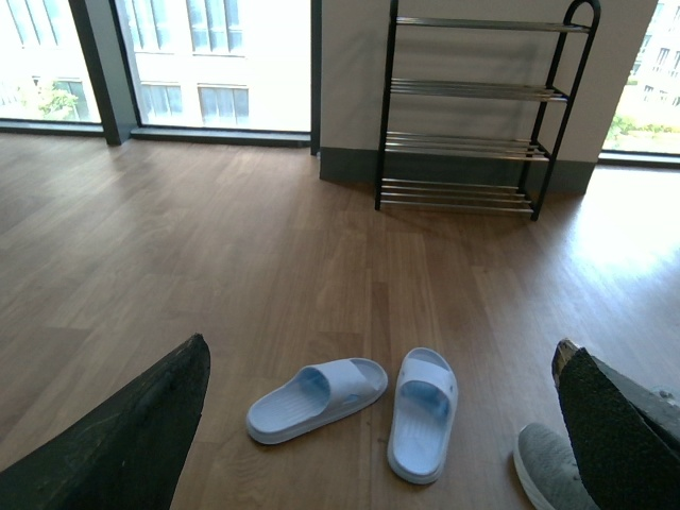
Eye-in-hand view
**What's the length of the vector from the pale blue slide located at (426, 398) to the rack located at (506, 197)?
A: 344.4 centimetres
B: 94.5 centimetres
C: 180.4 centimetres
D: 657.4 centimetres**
B

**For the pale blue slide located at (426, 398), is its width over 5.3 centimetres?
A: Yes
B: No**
A

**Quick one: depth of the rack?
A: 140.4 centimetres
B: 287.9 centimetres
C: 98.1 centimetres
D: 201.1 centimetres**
A

